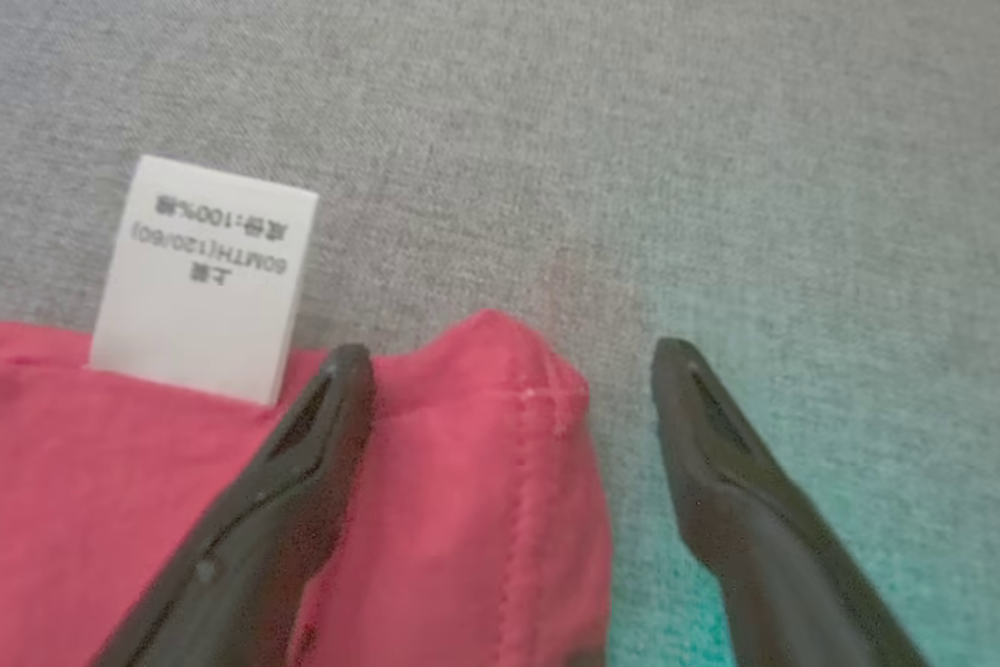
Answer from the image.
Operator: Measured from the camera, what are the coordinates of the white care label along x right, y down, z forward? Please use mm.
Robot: (-40, -11, 98)
